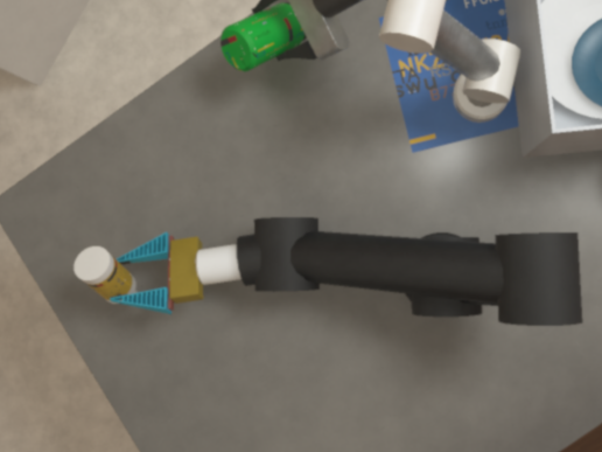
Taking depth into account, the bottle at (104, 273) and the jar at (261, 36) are 17 inches apart.
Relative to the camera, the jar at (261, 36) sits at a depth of 38 inches.
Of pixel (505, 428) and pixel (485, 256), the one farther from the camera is pixel (505, 428).
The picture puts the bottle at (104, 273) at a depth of 39 inches.
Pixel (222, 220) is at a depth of 44 inches.
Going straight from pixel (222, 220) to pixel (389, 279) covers 14 inches.
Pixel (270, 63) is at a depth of 44 inches.
